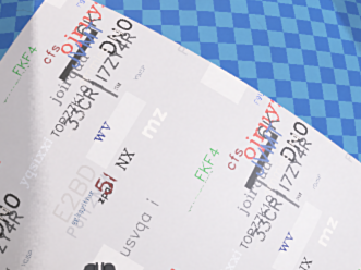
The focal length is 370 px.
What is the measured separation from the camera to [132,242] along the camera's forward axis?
216 mm

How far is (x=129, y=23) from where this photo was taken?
24.6 cm

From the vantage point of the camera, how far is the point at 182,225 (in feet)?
0.731

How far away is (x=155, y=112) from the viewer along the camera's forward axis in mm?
235

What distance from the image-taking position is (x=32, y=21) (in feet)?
0.779

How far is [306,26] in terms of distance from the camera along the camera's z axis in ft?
0.875

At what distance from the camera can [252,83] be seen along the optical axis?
0.249 m
